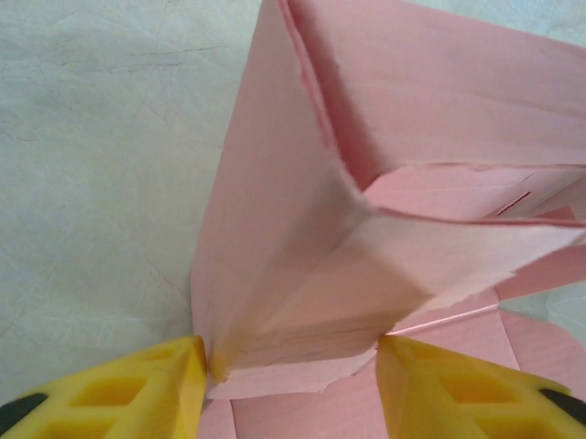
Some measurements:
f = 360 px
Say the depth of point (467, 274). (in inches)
Point (467, 274) has a depth from the camera of 2.5 in.

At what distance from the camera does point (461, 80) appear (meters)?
The z-distance from the camera to point (461, 80) is 0.055 m.

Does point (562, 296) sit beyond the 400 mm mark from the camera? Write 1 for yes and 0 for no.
0

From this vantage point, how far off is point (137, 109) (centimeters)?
Seen from the camera, point (137, 109) lies at a depth of 14.5 cm.

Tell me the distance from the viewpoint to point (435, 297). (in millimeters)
Point (435, 297) is at a depth of 70 mm.

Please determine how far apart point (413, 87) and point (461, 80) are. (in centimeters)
Measured in 3D, the distance from point (413, 87) to point (461, 80) is 1.2 cm.

